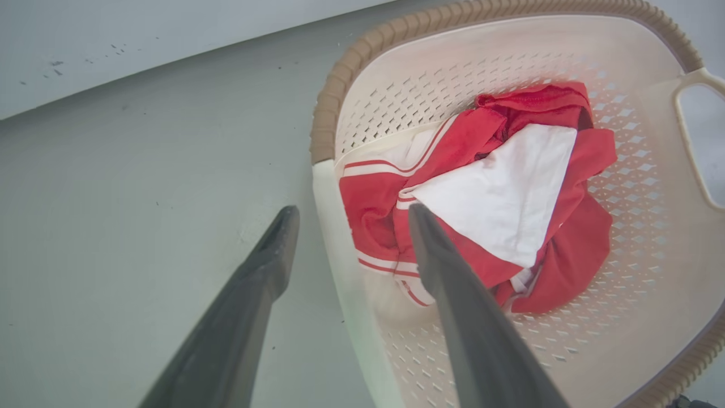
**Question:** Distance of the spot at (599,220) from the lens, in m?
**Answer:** Close to 0.261 metres.

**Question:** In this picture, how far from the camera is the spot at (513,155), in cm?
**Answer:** It's 26.2 centimetres away.

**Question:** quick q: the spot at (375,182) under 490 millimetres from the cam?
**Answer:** yep

